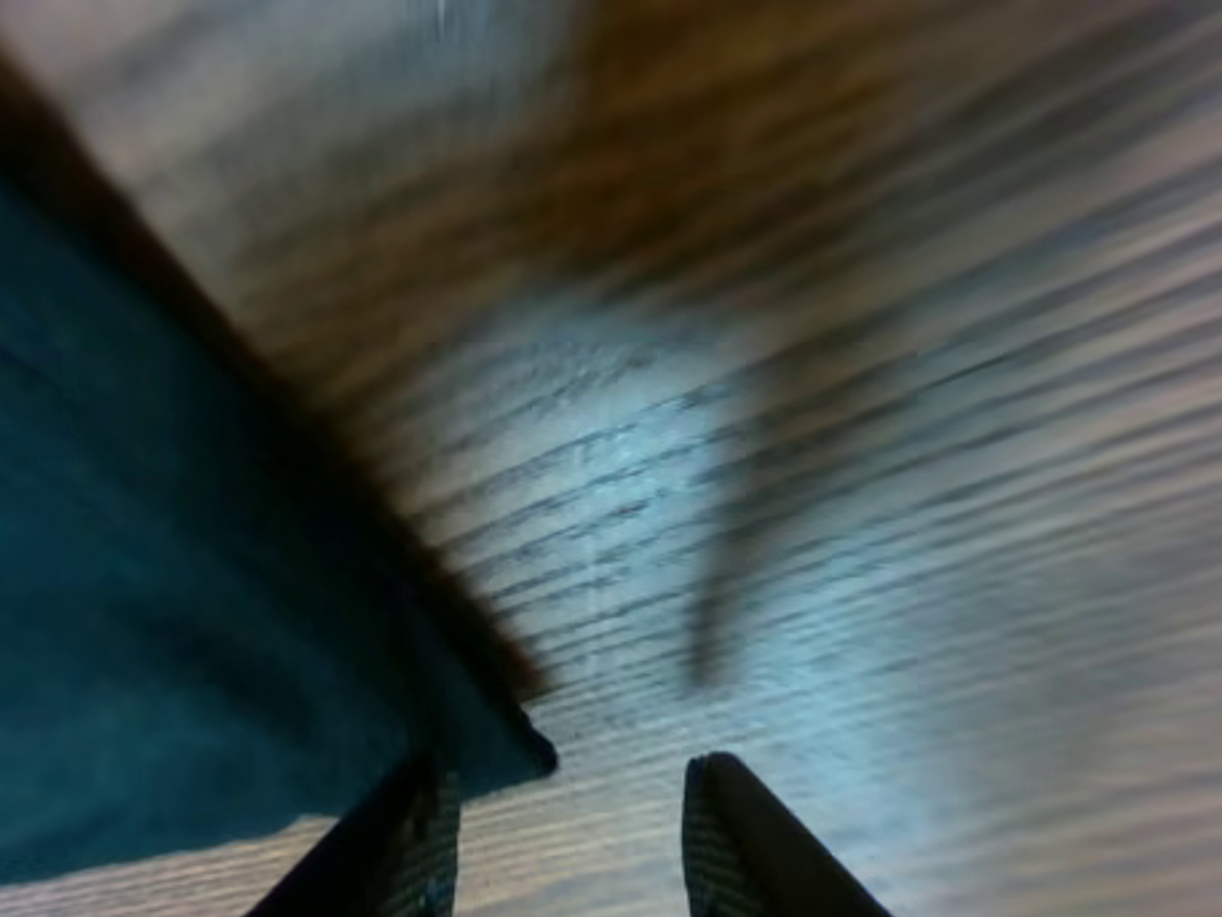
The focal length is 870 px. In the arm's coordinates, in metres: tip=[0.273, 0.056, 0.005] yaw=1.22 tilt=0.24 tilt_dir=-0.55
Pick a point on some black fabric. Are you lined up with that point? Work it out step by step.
Black fabric: pixel (84, 642)
Where the gripper would land: (572, 691)
Gap right in the image ≈ -0.056 m
Gap up in the image ≈ 0.008 m
Image right, in the arm's axes = (cos(yaw), sin(yaw)) = (cos(1.22), sin(1.22)) = (0.344, 0.939)
Image up, in the arm's axes = (-sin(yaw), cos(yaw)) = (-0.939, 0.344)
Move = gap right · image right + gap up · image up = -0.056 · (0.344, 0.939) + 0.008 · (-0.939, 0.344) = (-0.027, -0.050) m
Target = tip + move = (0.273, 0.056) + (-0.027, -0.050) = (0.246, 0.006) m
Length of the move = √((-0.027)² + (-0.050)²) = 0.057 m
Lined up (within 0.02 m)? 0.057 ≥ 0.02, so no
